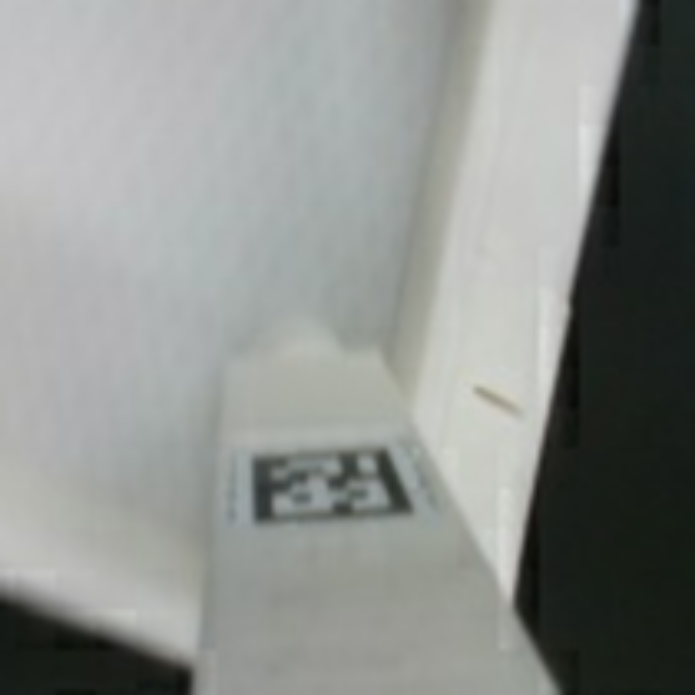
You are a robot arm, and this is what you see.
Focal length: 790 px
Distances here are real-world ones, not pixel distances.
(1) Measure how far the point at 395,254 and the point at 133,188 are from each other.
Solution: 2.4 in
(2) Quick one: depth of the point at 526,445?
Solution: 6.6 in
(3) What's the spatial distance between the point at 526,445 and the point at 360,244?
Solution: 1.8 in
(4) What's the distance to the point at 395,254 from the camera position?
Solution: 7.4 in
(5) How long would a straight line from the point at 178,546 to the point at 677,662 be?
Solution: 5.1 in
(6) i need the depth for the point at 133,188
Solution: 6.9 in
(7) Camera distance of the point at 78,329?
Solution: 6.9 in
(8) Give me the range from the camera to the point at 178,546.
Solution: 7.2 in
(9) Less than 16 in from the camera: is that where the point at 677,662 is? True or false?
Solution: true
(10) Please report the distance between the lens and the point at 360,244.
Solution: 7.3 in
